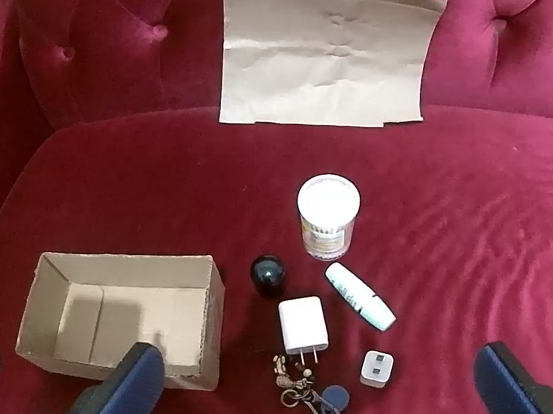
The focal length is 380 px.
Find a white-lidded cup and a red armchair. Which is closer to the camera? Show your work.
White-lidded cup: at (327, 199), depth: about 37.1 cm
Red armchair: at (78, 132), depth: about 54.7 cm
Depths: 37.1 < 54.7
Closer to the camera: white-lidded cup
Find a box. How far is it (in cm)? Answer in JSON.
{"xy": [91, 304], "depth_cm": 37.5}
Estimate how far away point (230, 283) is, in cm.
40.3
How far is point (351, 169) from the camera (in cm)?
49.2
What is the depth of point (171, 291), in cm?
39.1
